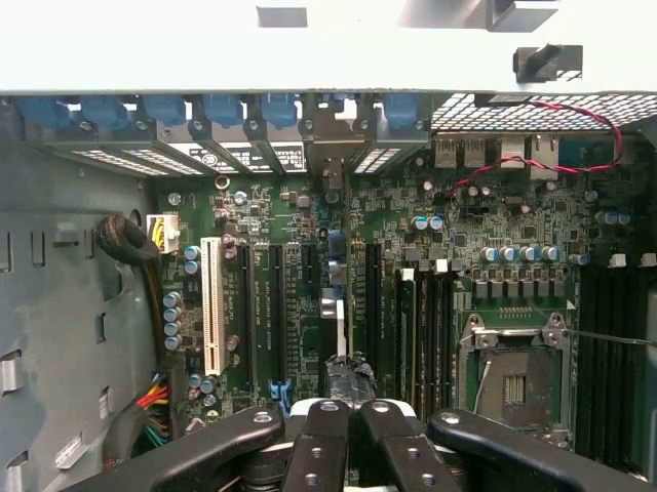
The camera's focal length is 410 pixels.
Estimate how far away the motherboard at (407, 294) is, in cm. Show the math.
Actual size ≈ 27.1 cm
Endpoints: (166, 296), (580, 294)
Size in pixels = √((580 − 166)² + (296 − 294)²) = 414 px
Depth = focal length × actual size / size in pixels = 410 × 27.1 / 414 = 26.8 cm
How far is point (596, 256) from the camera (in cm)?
26.4
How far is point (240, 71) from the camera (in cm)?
10.8
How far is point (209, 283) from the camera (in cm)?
25.0
